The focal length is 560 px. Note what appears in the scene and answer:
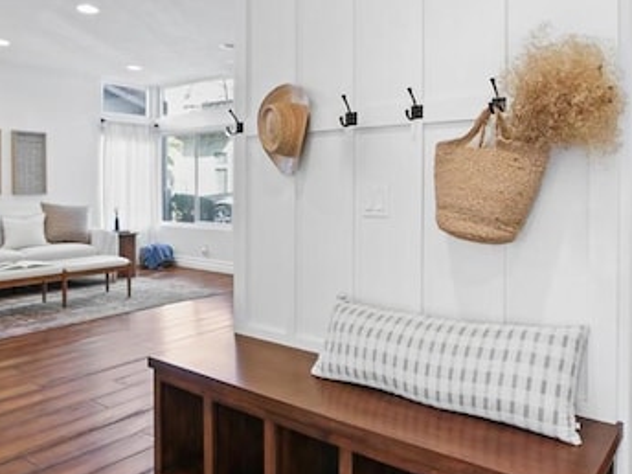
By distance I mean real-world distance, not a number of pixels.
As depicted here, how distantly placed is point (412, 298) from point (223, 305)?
3.81 m

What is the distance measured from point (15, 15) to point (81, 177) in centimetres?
294

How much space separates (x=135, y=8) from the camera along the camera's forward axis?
4550mm

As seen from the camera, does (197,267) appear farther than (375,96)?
Yes

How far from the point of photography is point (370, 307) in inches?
77.5

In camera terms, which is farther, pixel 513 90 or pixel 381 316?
pixel 381 316

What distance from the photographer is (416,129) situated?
1864 mm

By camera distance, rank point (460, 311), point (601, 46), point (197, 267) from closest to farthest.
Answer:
point (601, 46), point (460, 311), point (197, 267)

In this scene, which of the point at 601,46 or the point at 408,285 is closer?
the point at 601,46

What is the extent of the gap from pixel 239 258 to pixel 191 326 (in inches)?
94.9

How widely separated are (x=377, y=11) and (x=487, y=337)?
1.18m

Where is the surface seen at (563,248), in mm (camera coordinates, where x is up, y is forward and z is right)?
(-32, 1587, 717)

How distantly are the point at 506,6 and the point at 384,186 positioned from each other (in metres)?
0.71

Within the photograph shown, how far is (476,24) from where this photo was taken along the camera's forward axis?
5.60 ft

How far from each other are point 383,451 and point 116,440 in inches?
63.7

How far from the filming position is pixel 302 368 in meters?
2.04

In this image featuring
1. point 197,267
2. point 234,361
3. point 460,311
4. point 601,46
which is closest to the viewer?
point 601,46

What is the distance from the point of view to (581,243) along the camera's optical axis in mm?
1557

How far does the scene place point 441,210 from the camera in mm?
1646

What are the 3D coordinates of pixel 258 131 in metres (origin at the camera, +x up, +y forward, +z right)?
(0.43, 2.27, -0.23)

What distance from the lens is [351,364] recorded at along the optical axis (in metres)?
1.83

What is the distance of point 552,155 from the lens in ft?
5.19

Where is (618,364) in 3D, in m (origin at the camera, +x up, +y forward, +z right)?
(-0.35, 1.53, 0.84)
